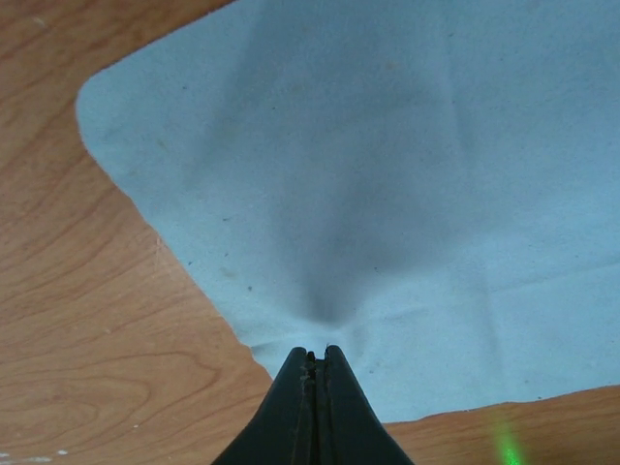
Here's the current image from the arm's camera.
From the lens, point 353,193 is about 3.3 inches away.
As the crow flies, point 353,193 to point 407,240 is 0.7 inches.
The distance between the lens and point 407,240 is 3.6 inches.
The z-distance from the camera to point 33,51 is 2.7 inches.
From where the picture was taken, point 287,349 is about 4.6 inches away.
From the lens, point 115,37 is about 2.7 inches away.
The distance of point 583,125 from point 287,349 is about 3.7 inches.
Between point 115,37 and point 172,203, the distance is 1.4 inches.
